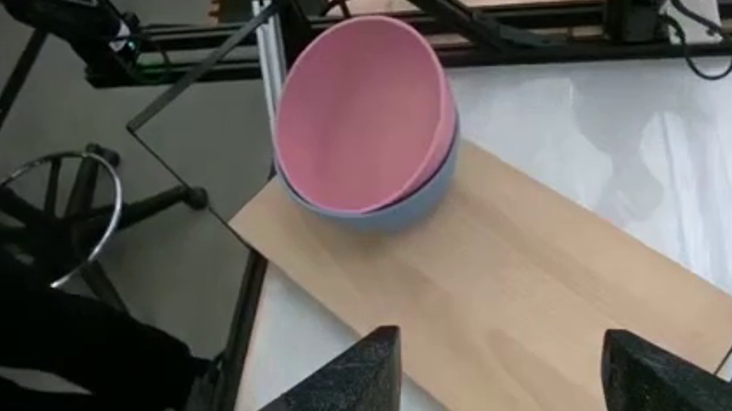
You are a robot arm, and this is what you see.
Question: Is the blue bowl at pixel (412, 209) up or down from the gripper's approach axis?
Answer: Go down.

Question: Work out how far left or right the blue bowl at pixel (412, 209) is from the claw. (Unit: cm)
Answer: Best guess: 4.1 cm left.

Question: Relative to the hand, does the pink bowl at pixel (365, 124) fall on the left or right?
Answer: Pretty sure it's left.

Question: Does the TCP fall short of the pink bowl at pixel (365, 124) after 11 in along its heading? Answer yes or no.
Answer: yes

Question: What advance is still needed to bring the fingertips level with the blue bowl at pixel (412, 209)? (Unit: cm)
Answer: About 31.8 cm.

